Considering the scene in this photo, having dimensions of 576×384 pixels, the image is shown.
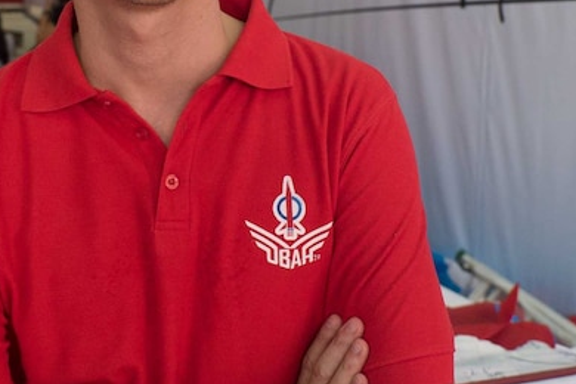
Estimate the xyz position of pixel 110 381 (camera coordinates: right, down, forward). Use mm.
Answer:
(-235, 249, 1214)

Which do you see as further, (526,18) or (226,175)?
(526,18)

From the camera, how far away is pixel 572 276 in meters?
2.63

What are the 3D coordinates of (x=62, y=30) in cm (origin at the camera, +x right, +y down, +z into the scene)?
(-33, -24, 130)

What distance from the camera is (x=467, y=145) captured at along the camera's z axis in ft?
9.95

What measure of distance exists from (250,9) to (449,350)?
0.56 metres

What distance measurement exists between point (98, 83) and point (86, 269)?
266mm

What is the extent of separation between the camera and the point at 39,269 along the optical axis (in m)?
1.18

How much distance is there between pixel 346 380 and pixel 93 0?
60cm

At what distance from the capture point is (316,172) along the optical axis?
123cm

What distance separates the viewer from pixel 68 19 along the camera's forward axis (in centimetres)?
133

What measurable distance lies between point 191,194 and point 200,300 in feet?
0.46

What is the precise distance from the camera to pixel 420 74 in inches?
126

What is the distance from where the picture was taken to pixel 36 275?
1181 mm

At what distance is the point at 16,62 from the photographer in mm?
1310

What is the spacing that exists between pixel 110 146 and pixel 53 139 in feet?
0.25

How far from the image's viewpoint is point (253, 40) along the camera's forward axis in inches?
50.0

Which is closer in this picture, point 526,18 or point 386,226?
point 386,226

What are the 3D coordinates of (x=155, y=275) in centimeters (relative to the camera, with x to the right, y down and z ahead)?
(-17, 11, 119)

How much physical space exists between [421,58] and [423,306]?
209cm

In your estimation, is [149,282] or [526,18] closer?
[149,282]
